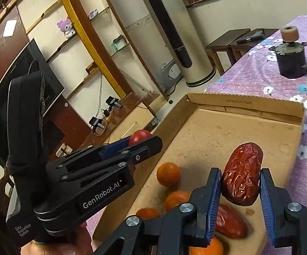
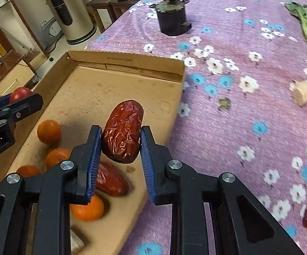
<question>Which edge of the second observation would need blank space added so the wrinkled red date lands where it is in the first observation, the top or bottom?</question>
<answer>top</answer>
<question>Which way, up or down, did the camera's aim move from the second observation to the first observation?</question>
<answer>up</answer>
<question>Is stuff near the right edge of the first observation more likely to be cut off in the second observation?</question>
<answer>no</answer>
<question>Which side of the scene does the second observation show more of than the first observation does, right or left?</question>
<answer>right</answer>
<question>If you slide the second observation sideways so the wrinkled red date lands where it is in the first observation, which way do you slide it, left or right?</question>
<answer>right</answer>
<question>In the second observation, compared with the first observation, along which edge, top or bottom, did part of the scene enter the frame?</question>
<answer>bottom</answer>
